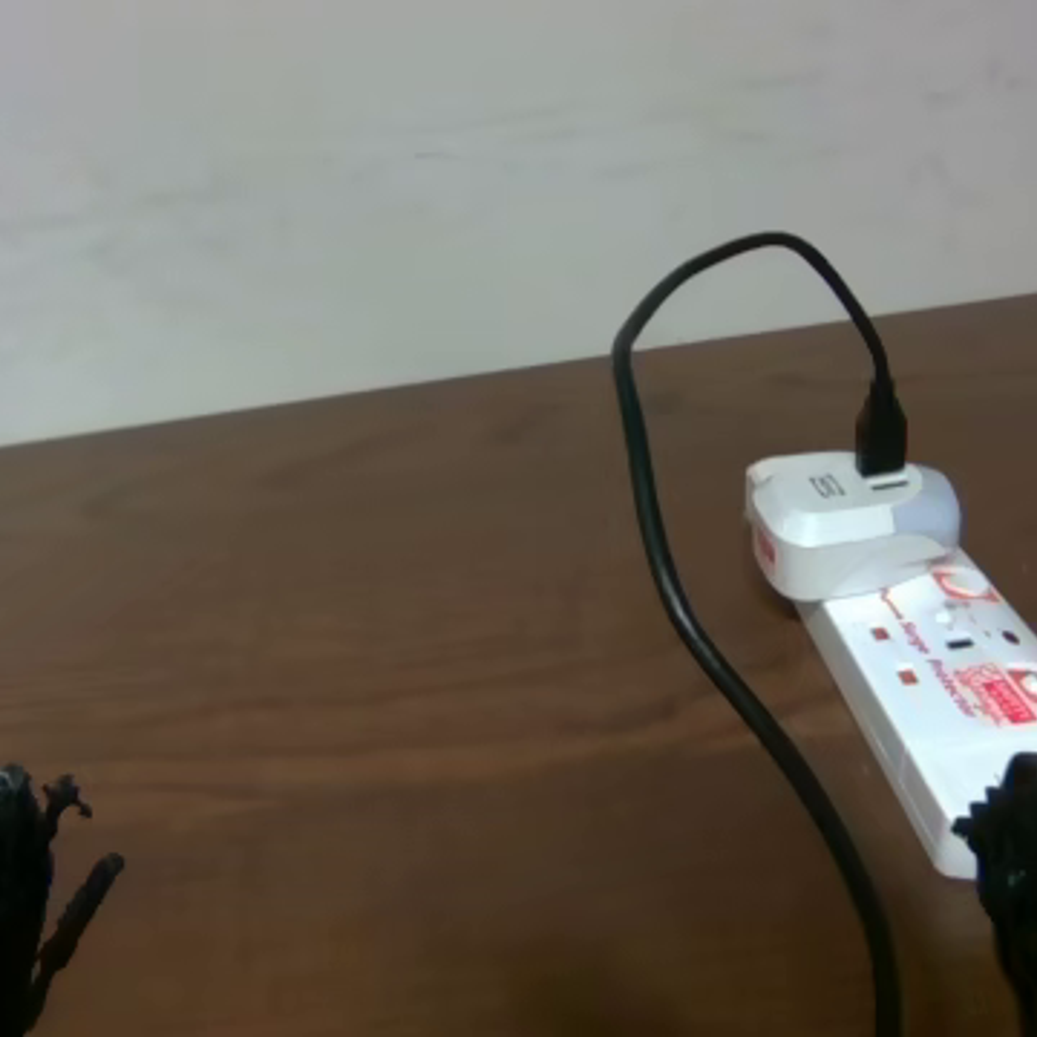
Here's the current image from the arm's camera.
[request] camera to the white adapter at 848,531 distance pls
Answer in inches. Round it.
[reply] 13 inches
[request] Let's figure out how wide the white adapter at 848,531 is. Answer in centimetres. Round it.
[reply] 7 centimetres
